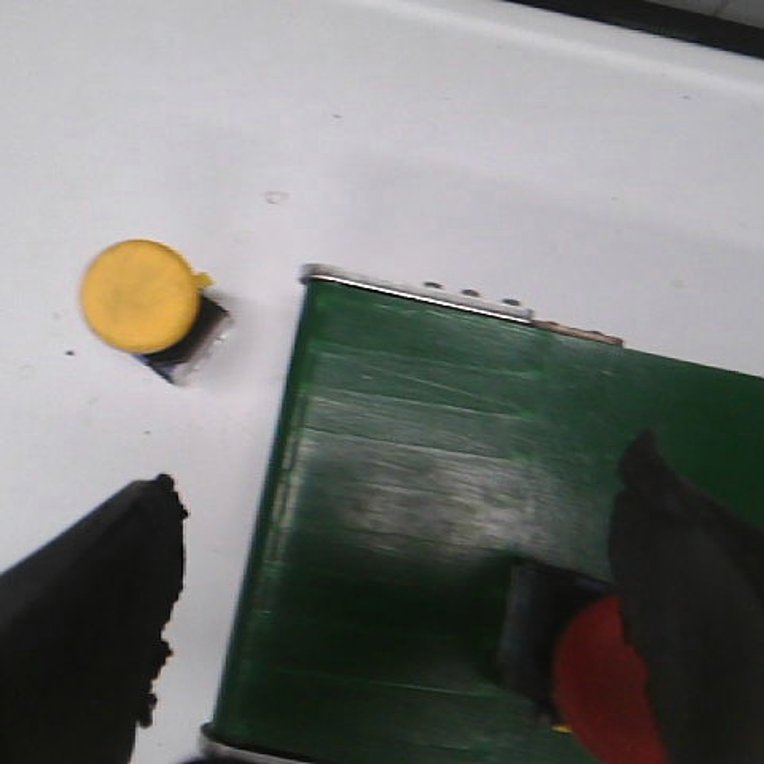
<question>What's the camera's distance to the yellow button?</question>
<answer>Approximately 0.259 meters</answer>
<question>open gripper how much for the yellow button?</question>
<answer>Approximately 0.039 meters</answer>
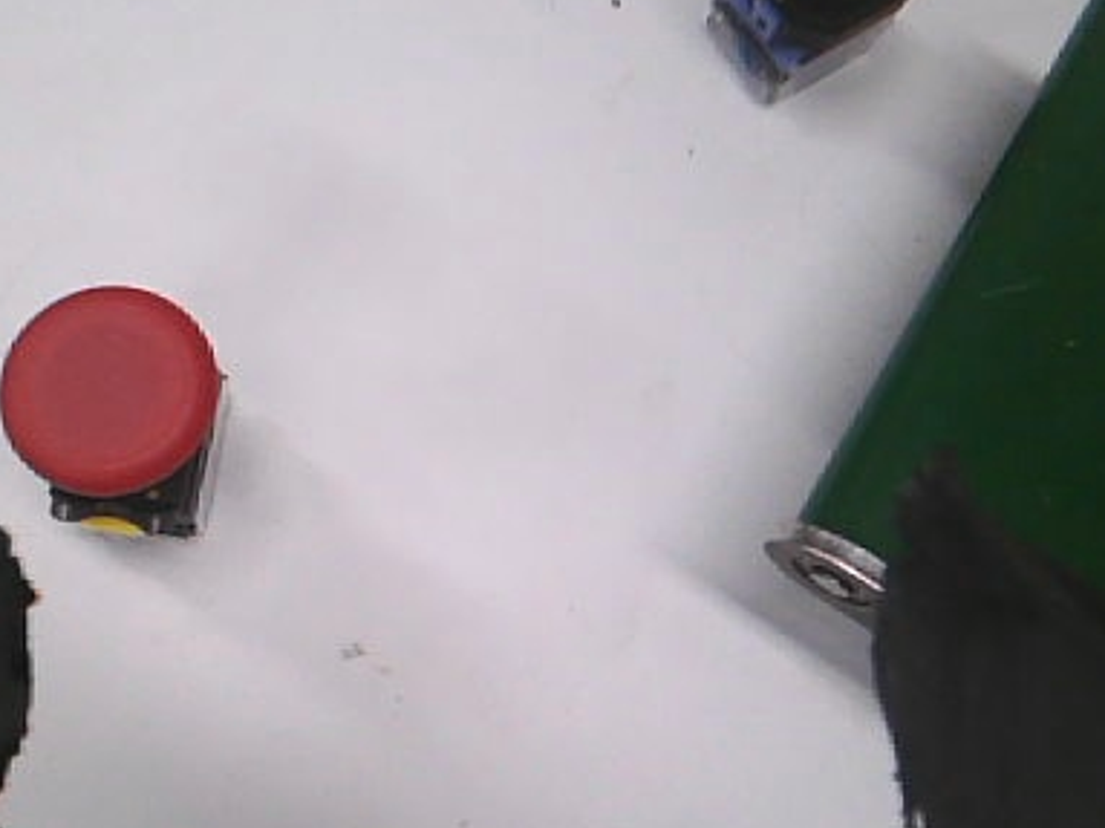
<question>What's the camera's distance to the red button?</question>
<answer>Approximately 0.253 meters</answer>
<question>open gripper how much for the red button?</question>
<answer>Approximately 0.038 meters</answer>
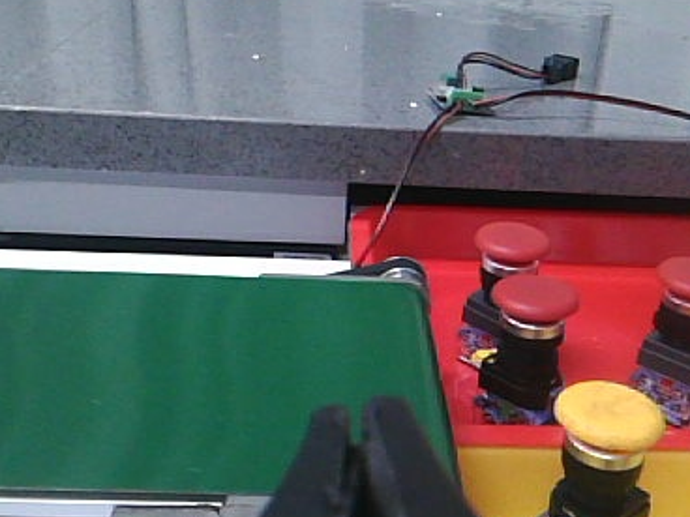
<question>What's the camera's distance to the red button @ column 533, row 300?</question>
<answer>Approximately 0.402 meters</answer>
